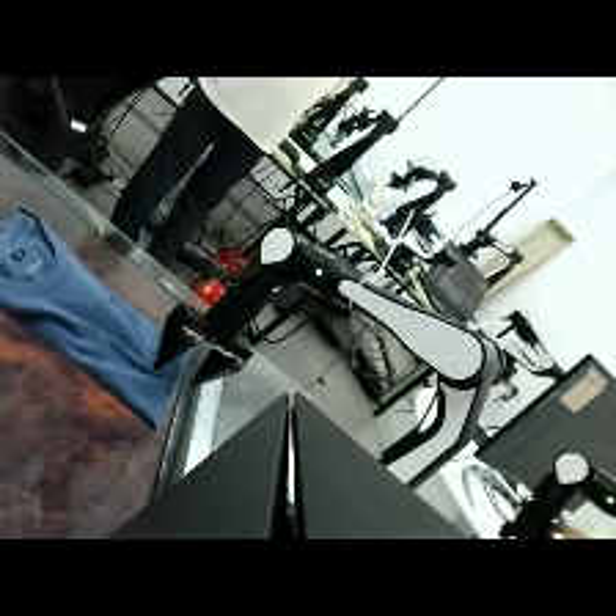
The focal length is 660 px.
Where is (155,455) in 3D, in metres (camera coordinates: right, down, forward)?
(-0.177, 0.184, 0.888)

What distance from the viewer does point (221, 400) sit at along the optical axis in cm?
108.4

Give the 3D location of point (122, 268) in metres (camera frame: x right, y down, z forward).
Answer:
(-0.285, -0.087, 1.142)

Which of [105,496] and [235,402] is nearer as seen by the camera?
[105,496]

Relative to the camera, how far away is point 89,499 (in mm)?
746

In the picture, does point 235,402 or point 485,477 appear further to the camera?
point 485,477

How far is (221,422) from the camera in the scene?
1.04 m

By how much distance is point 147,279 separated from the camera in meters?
1.18

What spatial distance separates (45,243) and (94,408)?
0.29 meters

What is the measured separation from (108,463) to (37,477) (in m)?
0.11

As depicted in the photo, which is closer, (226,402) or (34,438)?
(34,438)

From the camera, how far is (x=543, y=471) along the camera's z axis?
1853mm

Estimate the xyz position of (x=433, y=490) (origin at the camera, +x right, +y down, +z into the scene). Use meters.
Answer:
(0.357, 0.422, 1.618)

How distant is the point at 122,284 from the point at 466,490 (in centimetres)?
114.8

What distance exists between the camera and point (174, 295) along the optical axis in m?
1.22

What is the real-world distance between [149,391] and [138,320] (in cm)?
13.9

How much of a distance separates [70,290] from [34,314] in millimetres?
97

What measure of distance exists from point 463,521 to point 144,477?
1.04 m

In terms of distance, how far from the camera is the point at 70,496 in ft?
2.38

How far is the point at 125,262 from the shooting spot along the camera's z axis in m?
1.16

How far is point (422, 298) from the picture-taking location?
10.271 ft

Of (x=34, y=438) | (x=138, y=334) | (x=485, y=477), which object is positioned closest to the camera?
(x=34, y=438)

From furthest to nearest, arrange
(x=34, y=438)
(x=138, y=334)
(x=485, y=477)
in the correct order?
(x=485, y=477) > (x=138, y=334) > (x=34, y=438)
